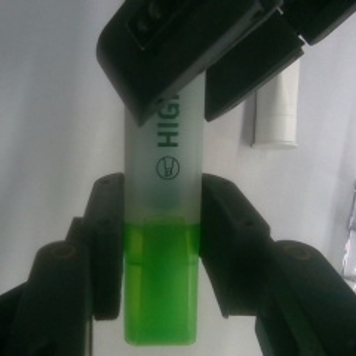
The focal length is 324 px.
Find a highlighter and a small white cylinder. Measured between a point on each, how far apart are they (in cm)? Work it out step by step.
Highlighter: pixel (163, 149), depth ≈ 7.7 cm
Small white cylinder: pixel (274, 112), depth ≈ 19.6 cm
Offset across the image ≈ 8.6 cm
Depth offset = 19.6 − 7.7 = 11.9 cm
Total distance = √(offset across the image² + depth offset²) = √(8.6² + 11.9²) = 14.7 cm
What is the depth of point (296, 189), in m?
0.237
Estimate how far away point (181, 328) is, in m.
0.081
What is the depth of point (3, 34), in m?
0.144
